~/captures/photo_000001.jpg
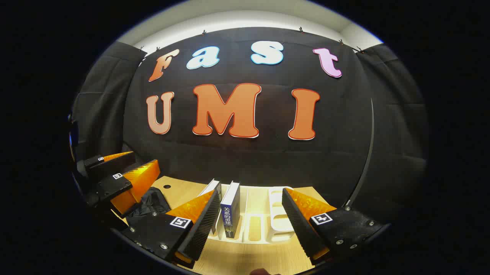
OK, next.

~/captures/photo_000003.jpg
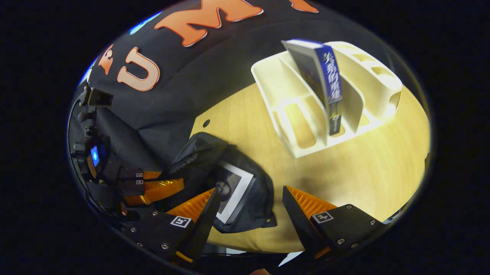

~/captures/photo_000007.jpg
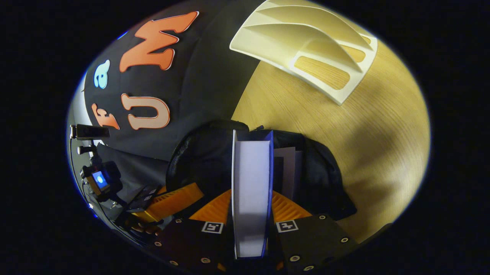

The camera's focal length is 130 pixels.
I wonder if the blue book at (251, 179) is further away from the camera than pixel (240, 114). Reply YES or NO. NO.
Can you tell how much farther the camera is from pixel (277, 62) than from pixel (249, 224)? About 0.151 m.
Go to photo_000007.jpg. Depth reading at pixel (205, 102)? About 0.558 m.
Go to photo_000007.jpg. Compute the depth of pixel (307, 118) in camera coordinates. About 0.220 m.
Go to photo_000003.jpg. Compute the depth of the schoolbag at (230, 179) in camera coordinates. About 0.287 m.
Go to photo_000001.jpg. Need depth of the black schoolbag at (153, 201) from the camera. About 0.381 m.
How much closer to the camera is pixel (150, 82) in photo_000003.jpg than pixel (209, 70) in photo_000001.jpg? 0.145 m.
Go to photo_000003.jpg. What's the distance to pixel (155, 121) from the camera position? About 0.666 m.
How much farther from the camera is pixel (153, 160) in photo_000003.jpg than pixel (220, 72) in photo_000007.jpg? 0.170 m.
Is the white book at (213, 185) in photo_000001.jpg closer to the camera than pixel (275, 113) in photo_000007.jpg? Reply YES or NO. NO.
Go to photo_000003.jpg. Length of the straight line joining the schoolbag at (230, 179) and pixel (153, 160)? About 0.648 m.
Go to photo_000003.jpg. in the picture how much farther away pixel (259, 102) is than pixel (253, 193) About 0.196 m.
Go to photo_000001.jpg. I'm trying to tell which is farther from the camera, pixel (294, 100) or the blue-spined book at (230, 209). Pixel (294, 100).
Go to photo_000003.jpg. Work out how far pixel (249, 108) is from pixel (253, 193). About 0.352 m.
